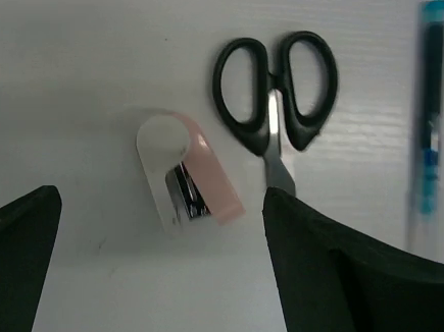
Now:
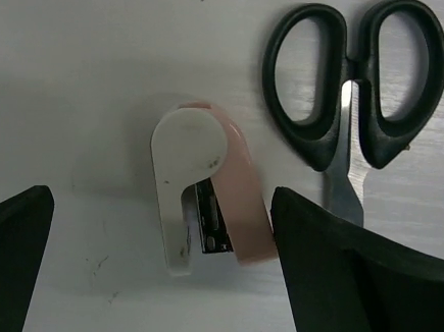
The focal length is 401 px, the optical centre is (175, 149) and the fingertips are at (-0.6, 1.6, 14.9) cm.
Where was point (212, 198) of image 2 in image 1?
[187, 178]
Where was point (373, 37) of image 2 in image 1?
[285, 58]
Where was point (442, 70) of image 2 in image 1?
[334, 78]
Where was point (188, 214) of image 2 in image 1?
[172, 192]
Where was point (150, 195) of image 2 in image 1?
[138, 181]
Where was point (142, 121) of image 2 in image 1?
[124, 126]
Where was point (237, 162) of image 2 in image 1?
[200, 150]
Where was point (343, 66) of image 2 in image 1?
[268, 80]
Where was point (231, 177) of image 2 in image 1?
[198, 162]
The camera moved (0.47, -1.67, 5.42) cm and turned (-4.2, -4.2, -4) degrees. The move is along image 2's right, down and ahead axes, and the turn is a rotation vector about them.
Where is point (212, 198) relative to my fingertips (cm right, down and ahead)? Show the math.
In image 1: (187, 178)
Lens distortion: small
Corrected for the turn = (187, 178) rotated by (4.2, 4.2, 4) degrees = (215, 150)
Disparity in y = 150 − 198 = -48 px
Pixels from centre = 150 − 149 = 1 px
Depth = (focal length × move down − pixels from centre × move ahead) / disparity = (401 × (-1.67) − 1 × 5.42) / (-48) = (-669.67 − 5.42) / (-48) = -675.09 / (-48) = 14.1 cm
Right of the camera = (x − centre x) × depth / focal length = (212 − 175) × 14.1 / 401 = 1.3 cm
Down from the camera = (y − centre y) × depth / focal length = (198 − 149) × 14.1 / 401 = 1.7 cm
From the fingertips = (right, down, depth) − fingertips = (1.3, 1.7, 14.1) − (-0.6, 1.6, 14.9) = (1.9, 0.1, -0.8) cm
Would the fingertips close on that exact spot? yes
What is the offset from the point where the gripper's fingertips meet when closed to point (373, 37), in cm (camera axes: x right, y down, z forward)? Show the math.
In image 1: (285, 58)
Lens distortion: small
Corrected for the turn = (285, 58) rotated by (4.2, 4.2, 4) degrees = (327, 33)
Disparity in x = 327 − 373 = -46 px
Pixels from centre = 327 − 175 = 152 px
Depth = (focal length × move right − pixels from centre × move ahead) / disparity = (401 × 0.47 − 152 × 5.42) / (-46) = (188.47 − 823.84) / (-46) = -635.37 / (-46) = 13.8 cm
Right of the camera = (x − centre x) × depth / focal length = (373 − 175) × 13.8 / 401 = 6.8 cm
Down from the camera = (y − centre y) × depth / focal length = (37 − 149) × 13.8 / 401 = -3.9 cm
From the fingertips = (right, down, depth) − fingertips = (6.8, -3.9, 13.8) − (-0.6, 1.6, 14.9) = (7.4, -5.5, -1.1) cm
Would the fingertips close on that exact spot? no
